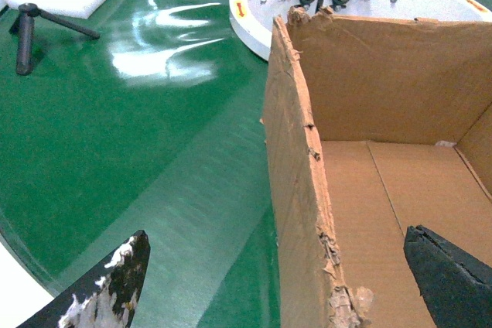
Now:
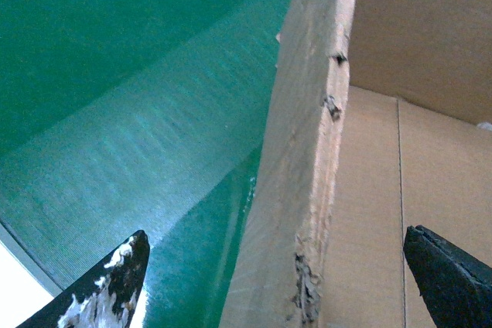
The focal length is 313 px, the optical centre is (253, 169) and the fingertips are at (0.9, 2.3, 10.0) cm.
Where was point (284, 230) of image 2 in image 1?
[308, 232]
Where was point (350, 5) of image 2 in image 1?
[306, 95]
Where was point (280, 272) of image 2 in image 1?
[314, 252]
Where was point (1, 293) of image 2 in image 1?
out of view
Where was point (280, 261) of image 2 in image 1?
[312, 247]
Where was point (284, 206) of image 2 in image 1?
[303, 222]
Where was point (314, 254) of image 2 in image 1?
[328, 229]
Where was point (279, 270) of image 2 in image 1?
[313, 251]
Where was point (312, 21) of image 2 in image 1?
[285, 106]
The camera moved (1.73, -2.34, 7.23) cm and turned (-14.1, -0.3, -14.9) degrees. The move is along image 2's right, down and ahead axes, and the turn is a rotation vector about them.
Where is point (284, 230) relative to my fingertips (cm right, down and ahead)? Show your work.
In image 1: (308, 232)
Lens distortion: small
With the camera's turn undone = (308, 232) rotated by (14.1, 0.3, 14.9) degrees = (301, 167)
Shift in y = 167 - 230 = -63 px
Pixels from centre = 167 - 169 = -2 px
Depth = (focal length * move down - pixels from centre * move ahead) / shift = (313 * (-2.34) - (-2) * 7.23) / (-63) = (-732.42 - (-14.46)) / (-63) = -717.96 / (-63) = 11.4 cm
Right of the camera = (x - centre x) * depth / focal length = (284 - 253) * 11.4 / 313 = 1.1 cm
Down from the camera = (y - centre y) * depth / focal length = (230 - 169) * 11.4 / 313 = 2.2 cm
Offset = (right, down, depth) - fingertips = (1.1, 2.2, 11.4) - (0.9, 2.3, 10.0) = (0.2, -0.1, 1.4) cm
If I closed now, would that point be between the fingertips? maybe
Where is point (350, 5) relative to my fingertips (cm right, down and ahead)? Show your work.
In image 1: (306, 95)
Lens distortion: small
With the camera's turn undone = (306, 95) rotated by (14.1, 0.3, 14.9) degrees = (342, 26)
Shift in y = 26 - 5 = 21 px
Pixels from centre = 26 - 169 = -143 px
Depth = (focal length * move down - pixels from centre * move ahead) / shift = (313 * (-2.34) - (-143) * 7.23) / 21 = (-732.42 - (-1033.89)) / 21 = 301.47 / 21 = 14.4 cm
Right of the camera = (x - centre x) * depth / focal length = (350 - 253) * 14.4 / 313 = 4.5 cm
Down from the camera = (y - centre y) * depth / focal length = (5 - 169) * 14.4 / 313 = -7.5 cm
Offset = (right, down, depth) - fingertips = (4.5, -7.5, 14.4) - (0.9, 2.3, 10.0) = (3.6, -9.8, 4.4) cm
If I closed now, would that point be between the fingertips? no
